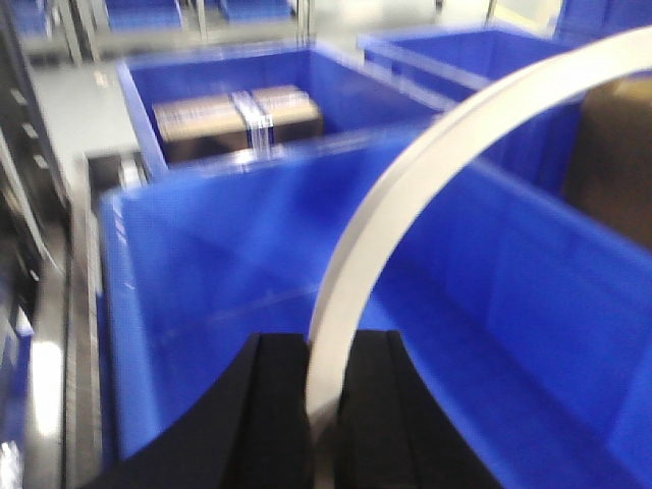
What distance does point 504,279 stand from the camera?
0.443 m

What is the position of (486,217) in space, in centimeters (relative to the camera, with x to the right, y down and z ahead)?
(15.1, -0.6, 44.5)

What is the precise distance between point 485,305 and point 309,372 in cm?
41.6

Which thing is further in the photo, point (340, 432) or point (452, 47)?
point (452, 47)

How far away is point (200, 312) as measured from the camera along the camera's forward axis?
502mm

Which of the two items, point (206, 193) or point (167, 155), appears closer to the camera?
point (206, 193)

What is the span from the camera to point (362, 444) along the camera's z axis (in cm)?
7.6

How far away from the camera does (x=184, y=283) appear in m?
0.480

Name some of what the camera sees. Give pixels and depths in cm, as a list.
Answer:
- white curved PVC pipe [428, 174]: 11.4 cm
- blue bin [204, 265]: 48.0 cm

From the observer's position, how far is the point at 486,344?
18.58 inches

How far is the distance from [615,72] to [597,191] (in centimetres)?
60.9

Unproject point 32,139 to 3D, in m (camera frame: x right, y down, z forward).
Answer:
(-0.368, -0.111, 0.661)

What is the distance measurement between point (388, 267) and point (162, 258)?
244mm

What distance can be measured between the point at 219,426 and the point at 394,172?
63 millimetres

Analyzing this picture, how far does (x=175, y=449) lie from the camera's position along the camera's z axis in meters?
0.072

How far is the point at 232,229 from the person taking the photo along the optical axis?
1.578 ft

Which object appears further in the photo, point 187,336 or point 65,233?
point 65,233

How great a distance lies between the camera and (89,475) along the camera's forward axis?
1.244ft
